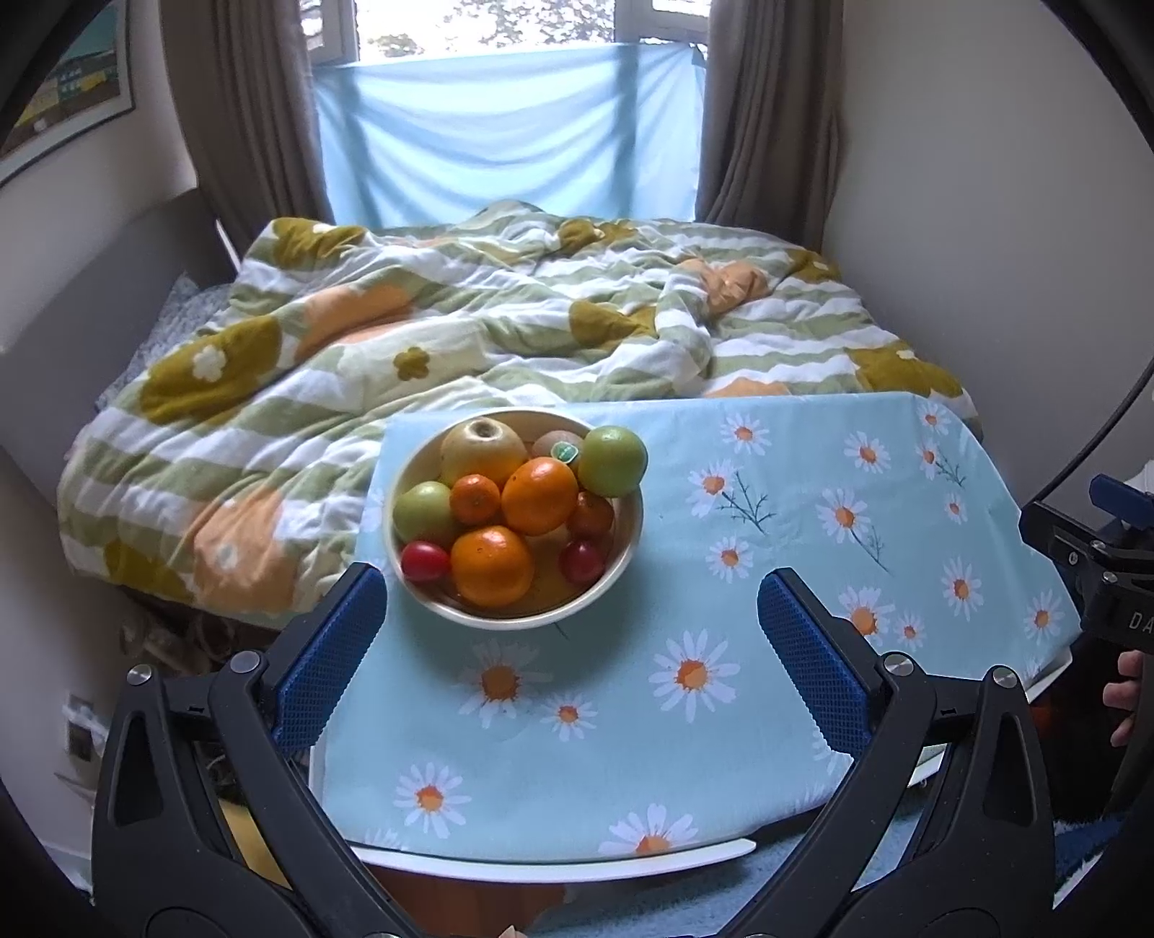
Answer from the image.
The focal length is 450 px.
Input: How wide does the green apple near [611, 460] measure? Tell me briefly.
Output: Around 5.0 cm, I'd say.
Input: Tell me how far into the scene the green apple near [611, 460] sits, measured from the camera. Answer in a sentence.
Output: The depth is 31.5 cm.
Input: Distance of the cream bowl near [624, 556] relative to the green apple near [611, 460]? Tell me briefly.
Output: About 6.8 cm, straight-line.
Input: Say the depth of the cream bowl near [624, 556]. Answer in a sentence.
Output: That's 29.8 cm.
